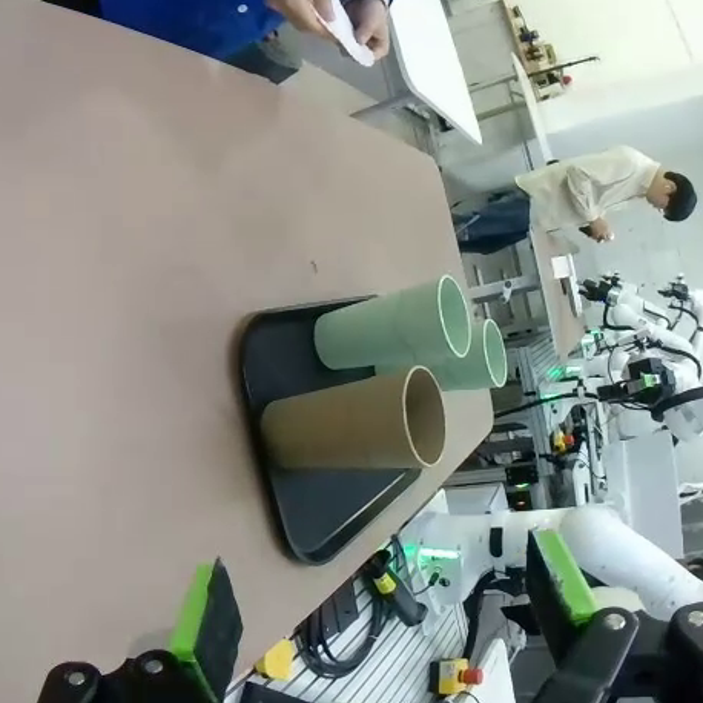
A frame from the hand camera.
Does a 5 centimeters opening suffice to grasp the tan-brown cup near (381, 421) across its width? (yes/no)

No

